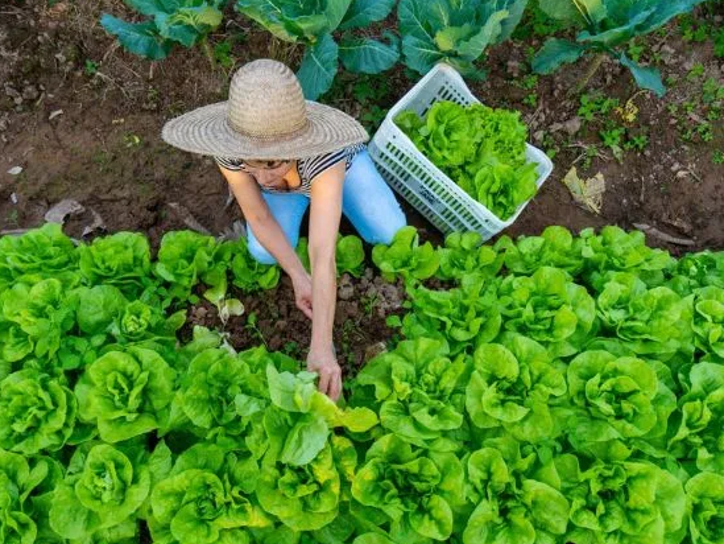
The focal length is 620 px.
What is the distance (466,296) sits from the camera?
9.47 ft

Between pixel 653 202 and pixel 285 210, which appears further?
pixel 653 202

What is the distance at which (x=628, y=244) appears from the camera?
9.90 ft

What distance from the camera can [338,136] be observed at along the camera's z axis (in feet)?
8.68

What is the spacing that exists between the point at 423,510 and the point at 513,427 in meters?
0.49

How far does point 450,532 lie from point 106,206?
9.13 feet

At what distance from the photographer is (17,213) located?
3774mm

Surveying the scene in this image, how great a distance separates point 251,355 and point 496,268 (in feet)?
4.31

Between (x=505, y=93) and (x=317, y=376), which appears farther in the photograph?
(x=505, y=93)

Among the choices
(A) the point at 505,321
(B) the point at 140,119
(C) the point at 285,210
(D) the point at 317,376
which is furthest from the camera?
(B) the point at 140,119

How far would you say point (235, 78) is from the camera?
93.7 inches

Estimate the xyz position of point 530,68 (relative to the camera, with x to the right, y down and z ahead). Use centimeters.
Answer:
(113, -136, 421)

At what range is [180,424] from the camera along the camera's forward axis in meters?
2.47

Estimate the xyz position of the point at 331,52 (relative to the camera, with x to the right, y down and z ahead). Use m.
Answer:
(-0.17, -1.20, 3.46)

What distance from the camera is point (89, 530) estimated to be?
2275mm

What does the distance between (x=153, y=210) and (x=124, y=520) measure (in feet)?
6.47

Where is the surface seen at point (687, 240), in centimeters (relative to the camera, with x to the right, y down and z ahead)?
(208, -19, 394)

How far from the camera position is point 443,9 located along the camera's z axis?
356 cm

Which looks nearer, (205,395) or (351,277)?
(205,395)

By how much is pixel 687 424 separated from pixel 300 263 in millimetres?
1823

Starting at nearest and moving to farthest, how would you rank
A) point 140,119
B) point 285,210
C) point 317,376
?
point 317,376
point 285,210
point 140,119

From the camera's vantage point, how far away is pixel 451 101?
3.67m

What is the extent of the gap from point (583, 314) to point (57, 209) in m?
3.05
